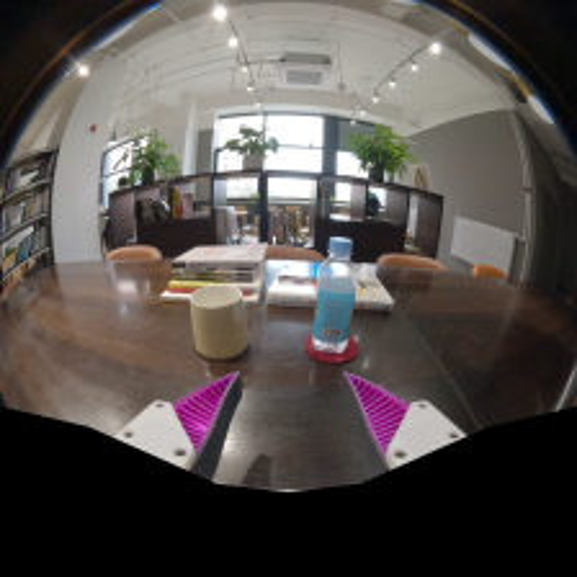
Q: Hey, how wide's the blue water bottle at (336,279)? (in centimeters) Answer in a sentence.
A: The breadth of the blue water bottle at (336,279) is about 5.0 centimetres.
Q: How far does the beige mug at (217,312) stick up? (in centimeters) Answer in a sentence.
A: As it sits, the beige mug at (217,312) is 8.9 centimetres tall.
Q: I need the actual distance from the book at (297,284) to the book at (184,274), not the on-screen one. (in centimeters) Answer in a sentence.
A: Taking depth into account, the book at (297,284) and the book at (184,274) are 28.1 centimetres apart.
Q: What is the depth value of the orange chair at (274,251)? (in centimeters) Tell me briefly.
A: The depth of the orange chair at (274,251) is 91.3 centimetres.
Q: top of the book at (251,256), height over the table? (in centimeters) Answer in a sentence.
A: Measured up from the table, the highest point of the book at (251,256) is at 8.1 centimetres.
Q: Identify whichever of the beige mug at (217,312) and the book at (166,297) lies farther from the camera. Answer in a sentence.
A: Of the beige mug at (217,312) and the book at (166,297), the more remote from the camera is the book.
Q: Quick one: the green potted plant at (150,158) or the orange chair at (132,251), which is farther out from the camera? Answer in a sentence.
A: Checking the orange chair at (132,251) against the green potted plant at (150,158), the farther from the camera turns out to be the green potted plant.
